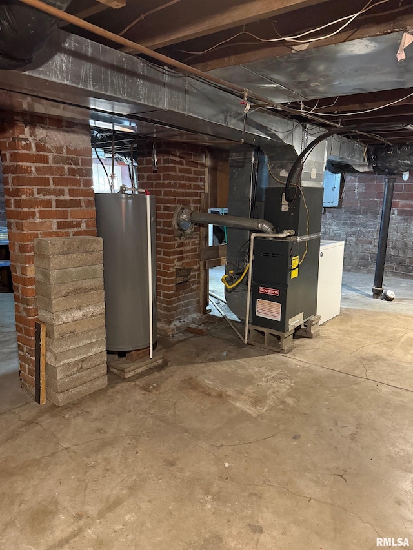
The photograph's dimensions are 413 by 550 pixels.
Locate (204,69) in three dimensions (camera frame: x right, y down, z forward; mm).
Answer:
(-9, -1127, 2068)

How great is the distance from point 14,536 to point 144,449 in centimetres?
70

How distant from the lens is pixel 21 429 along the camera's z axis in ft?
7.30

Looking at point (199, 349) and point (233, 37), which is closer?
point (233, 37)

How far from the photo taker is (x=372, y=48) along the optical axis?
172cm

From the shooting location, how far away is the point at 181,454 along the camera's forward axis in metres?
2.04

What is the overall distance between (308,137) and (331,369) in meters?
2.06

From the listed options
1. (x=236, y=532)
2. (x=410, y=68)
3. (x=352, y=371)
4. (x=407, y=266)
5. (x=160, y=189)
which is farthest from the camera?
(x=407, y=266)

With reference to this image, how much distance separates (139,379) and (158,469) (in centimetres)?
98

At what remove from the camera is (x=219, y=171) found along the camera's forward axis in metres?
4.18

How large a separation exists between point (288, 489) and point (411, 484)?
0.62 metres

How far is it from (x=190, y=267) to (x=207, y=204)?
716mm

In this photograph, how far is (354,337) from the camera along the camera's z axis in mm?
3793

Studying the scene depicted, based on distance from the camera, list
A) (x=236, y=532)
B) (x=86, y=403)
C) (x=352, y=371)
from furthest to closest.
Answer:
1. (x=352, y=371)
2. (x=86, y=403)
3. (x=236, y=532)

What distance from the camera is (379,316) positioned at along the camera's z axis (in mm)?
4480

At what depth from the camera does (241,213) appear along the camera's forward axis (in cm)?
381

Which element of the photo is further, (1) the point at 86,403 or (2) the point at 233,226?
(2) the point at 233,226

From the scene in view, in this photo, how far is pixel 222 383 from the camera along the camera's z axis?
9.23 feet

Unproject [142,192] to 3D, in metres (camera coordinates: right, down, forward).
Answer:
(-0.69, -0.89, 4.07)

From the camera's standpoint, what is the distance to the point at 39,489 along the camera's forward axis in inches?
70.3

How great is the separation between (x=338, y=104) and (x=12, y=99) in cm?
229

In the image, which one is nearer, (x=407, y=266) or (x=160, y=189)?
(x=160, y=189)

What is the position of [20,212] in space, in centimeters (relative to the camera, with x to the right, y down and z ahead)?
(-116, -39, 236)
